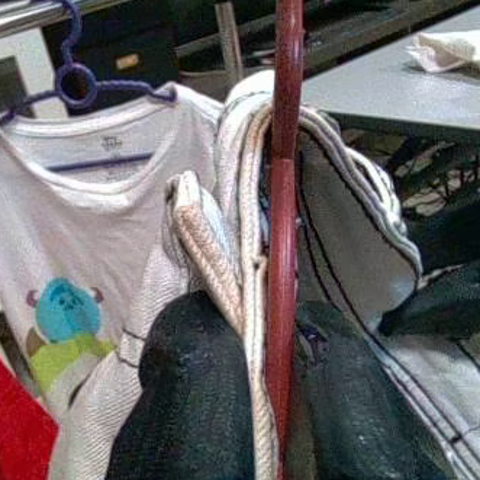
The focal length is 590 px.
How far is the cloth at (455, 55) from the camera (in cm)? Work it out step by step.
Physical size ≈ 5.0 cm
Edge pixels: (455, 32), (455, 68)
Size in the image = 68 - 32 = 36 px
Depth = focal length · physical size / size in the image = 590 · 5.0 / 36 = 81.9 cm
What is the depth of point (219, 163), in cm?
9.9
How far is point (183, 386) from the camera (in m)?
0.068
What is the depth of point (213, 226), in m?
0.089
